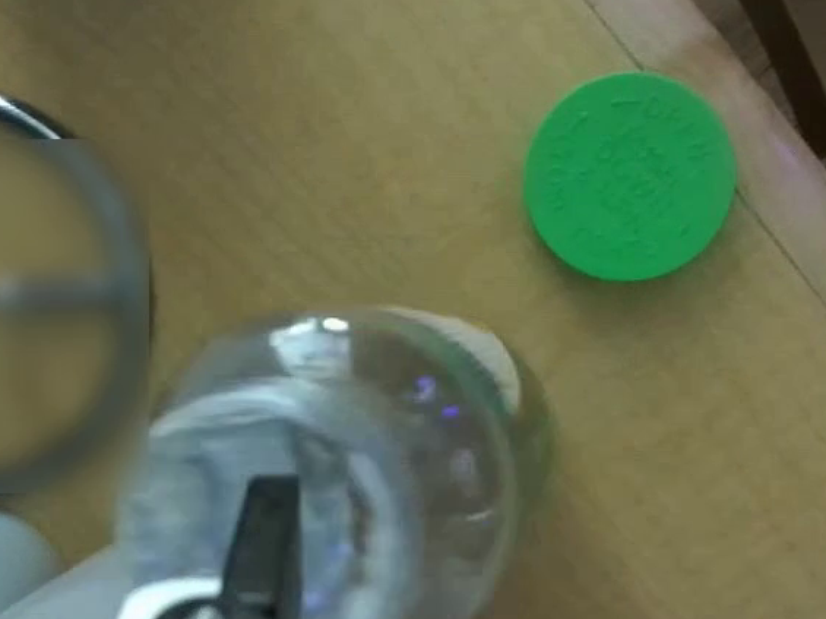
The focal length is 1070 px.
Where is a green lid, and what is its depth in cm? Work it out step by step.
Pixel: (633, 152)
Edges: (571, 265), (688, 89)
Size in pixels = √((688 - 571)² + (265 - 89)²) = 211 px
True size ≈ 5.8 cm
Depth = focal length × true size / size in pixels = 1070 × 5.8 / 211 = 29.4 cm
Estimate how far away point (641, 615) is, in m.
0.338
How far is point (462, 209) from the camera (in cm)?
32.6
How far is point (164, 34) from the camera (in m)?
0.332
